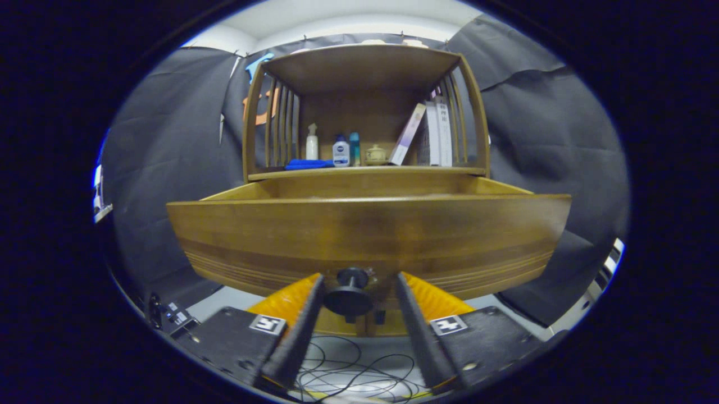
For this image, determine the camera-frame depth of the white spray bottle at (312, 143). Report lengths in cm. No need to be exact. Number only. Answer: 60
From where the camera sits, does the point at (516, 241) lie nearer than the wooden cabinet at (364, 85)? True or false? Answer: True.
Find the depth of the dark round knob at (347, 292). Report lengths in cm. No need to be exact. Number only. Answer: 11
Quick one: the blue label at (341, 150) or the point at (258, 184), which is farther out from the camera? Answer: blue label at (341, 150)
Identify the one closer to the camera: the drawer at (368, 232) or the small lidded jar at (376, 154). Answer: drawer
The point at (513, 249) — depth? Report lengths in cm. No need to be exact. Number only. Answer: 14
